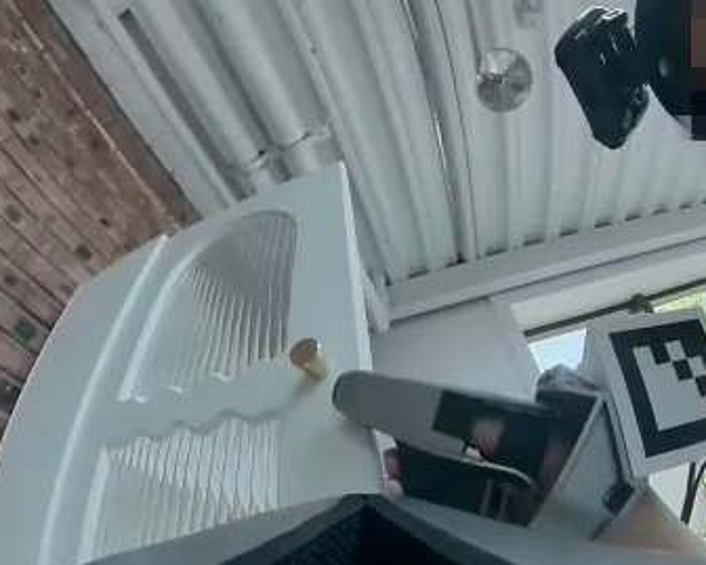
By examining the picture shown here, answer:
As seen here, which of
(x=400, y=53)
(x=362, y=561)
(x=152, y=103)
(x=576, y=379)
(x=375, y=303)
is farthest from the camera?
(x=375, y=303)

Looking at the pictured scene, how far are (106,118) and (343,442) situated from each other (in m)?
1.125

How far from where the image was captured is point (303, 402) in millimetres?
167

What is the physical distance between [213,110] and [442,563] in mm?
1101

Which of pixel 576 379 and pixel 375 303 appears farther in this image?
pixel 375 303

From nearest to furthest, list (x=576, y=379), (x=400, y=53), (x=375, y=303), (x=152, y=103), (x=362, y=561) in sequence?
(x=362, y=561)
(x=576, y=379)
(x=152, y=103)
(x=400, y=53)
(x=375, y=303)

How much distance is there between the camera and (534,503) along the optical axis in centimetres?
10.0

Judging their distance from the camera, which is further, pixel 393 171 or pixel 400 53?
pixel 393 171

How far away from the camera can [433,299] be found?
1790mm

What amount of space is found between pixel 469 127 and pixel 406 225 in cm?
59.5

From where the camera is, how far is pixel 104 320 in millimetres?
359

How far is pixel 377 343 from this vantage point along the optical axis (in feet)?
6.027

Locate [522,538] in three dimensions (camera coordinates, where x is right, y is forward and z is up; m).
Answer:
(0.048, 0.064, -0.069)

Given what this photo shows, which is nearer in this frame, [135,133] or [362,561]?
[362,561]

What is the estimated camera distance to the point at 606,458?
8.3cm

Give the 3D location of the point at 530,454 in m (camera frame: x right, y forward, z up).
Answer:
(0.075, 0.109, -0.070)

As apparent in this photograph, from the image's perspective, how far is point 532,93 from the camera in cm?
123.8

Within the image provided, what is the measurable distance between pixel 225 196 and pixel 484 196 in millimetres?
1250

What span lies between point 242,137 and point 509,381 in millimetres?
1525

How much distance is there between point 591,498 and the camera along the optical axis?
0.079m

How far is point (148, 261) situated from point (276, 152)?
2.484ft

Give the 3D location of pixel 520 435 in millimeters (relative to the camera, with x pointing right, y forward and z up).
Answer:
(71, 114, -63)

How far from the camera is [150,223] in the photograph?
87.1cm
